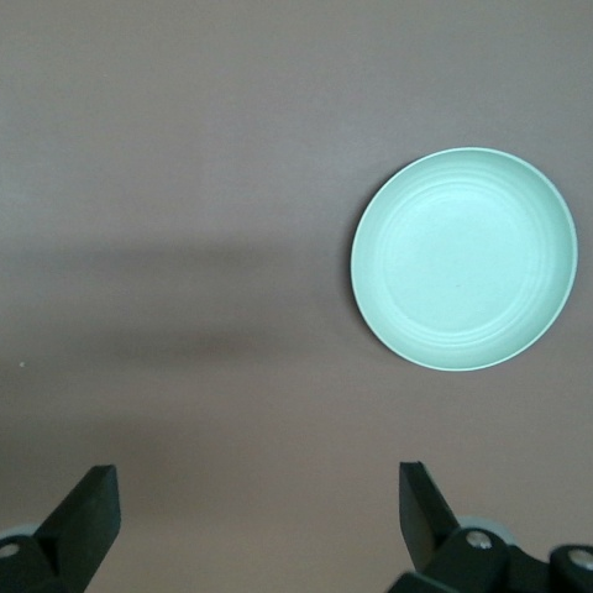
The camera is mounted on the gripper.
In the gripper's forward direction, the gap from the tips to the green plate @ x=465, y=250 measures 34 centimetres.
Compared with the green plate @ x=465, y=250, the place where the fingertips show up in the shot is lower.
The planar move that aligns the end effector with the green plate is 20 centimetres to the right and 7 centimetres up.
